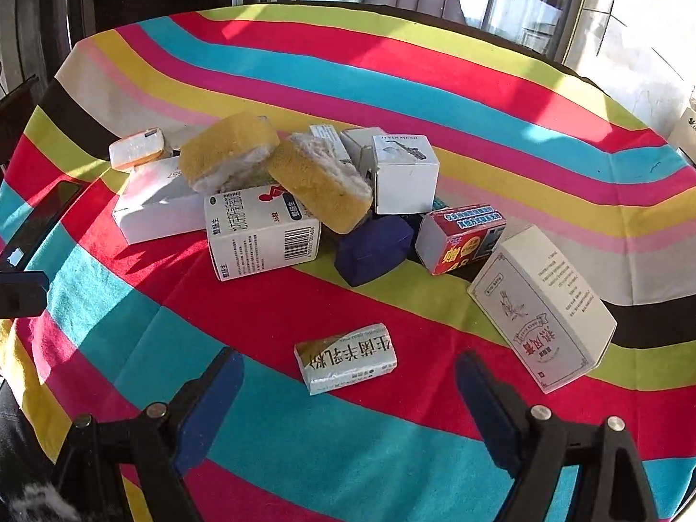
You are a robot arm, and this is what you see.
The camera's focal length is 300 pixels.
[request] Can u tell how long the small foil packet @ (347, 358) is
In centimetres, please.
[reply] 4.6 cm.
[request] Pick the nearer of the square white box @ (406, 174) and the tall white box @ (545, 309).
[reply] The tall white box.
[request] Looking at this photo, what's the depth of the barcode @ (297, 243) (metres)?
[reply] 0.179 m.
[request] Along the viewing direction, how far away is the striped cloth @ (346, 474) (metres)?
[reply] 0.120 m.
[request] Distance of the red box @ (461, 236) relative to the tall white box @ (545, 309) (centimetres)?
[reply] 6.9 cm.
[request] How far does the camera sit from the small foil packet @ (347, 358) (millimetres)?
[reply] 134 mm.
